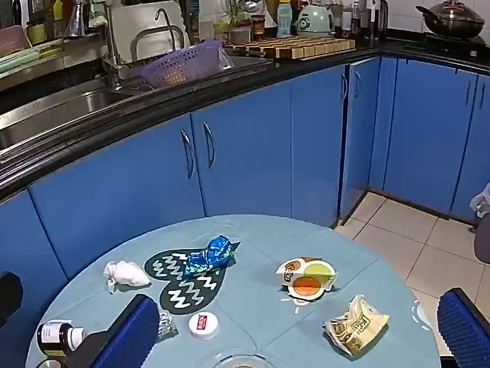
Operator: Keeping the wrapper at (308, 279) where it is, which way must the white tissue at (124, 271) be moved to reach it, right or left?
Robot: Right
Operator: Is the measured width of the wrapper below 0.14 m? Reply YES or NO.
Robot: YES
